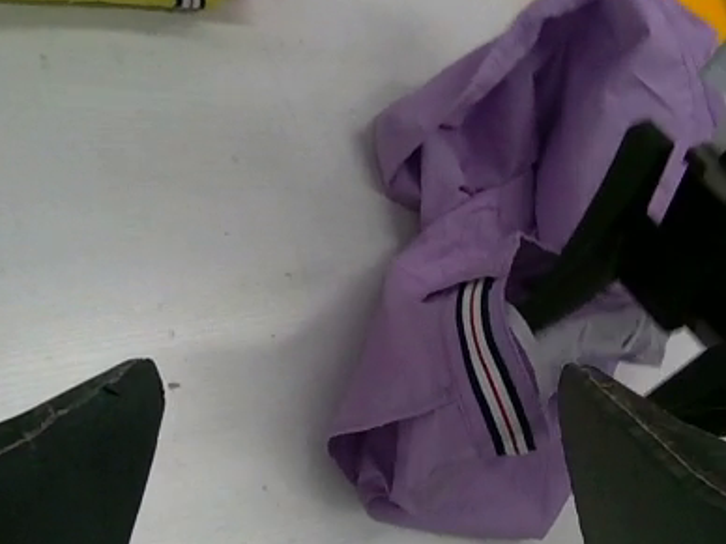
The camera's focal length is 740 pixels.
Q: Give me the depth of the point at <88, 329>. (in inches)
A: 15.8in
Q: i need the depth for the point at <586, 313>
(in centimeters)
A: 39.1cm
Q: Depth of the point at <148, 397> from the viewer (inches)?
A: 5.8in
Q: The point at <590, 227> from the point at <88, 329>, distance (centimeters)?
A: 26.7cm
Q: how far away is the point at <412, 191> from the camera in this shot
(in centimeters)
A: 53.7cm
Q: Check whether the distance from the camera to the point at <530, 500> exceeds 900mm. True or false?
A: false
